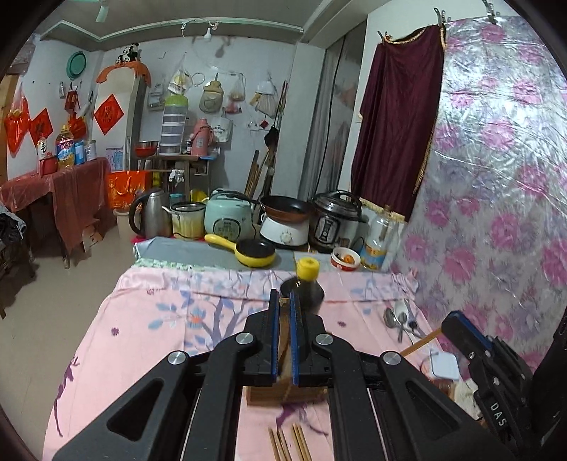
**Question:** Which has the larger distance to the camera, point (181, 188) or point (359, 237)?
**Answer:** point (181, 188)

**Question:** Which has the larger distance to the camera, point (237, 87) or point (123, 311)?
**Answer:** point (237, 87)

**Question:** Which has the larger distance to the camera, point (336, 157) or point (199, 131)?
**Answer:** point (336, 157)

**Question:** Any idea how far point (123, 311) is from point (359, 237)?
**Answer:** 1.01 m

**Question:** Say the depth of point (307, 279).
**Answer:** 0.33 m

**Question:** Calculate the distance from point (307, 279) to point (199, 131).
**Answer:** 1.95 m

